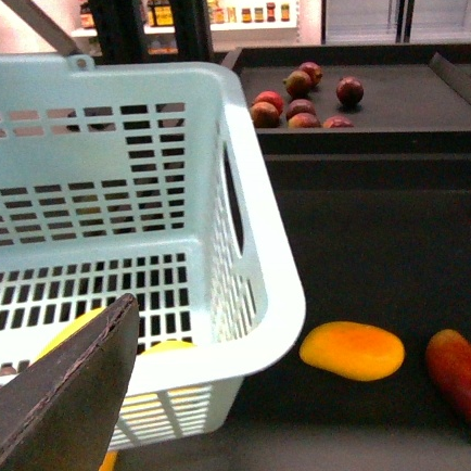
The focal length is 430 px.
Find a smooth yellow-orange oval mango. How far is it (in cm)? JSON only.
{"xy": [356, 351], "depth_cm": 47.6}
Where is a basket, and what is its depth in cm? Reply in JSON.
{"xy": [92, 183], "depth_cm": 40.4}
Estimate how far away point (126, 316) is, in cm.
9.1
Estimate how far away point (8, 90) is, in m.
0.34
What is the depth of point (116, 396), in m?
0.09
